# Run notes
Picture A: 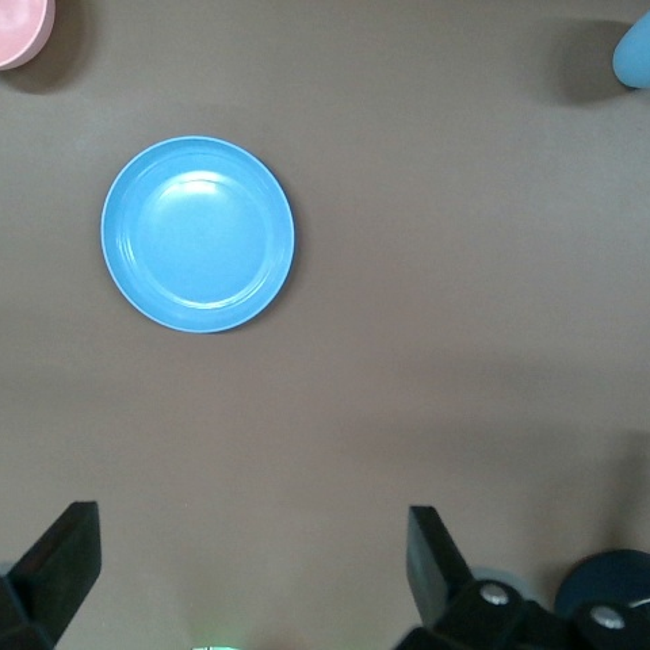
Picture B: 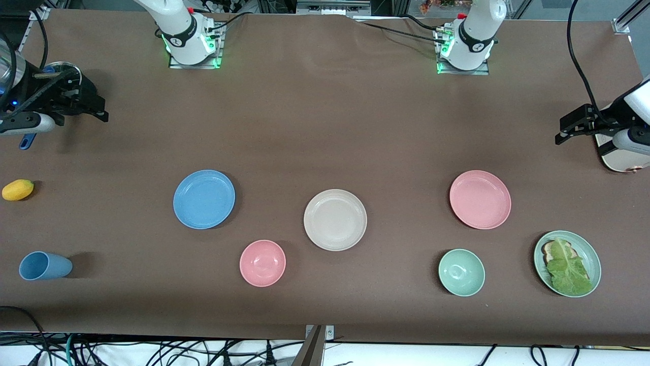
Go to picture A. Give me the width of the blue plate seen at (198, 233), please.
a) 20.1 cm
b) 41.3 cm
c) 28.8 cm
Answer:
a) 20.1 cm
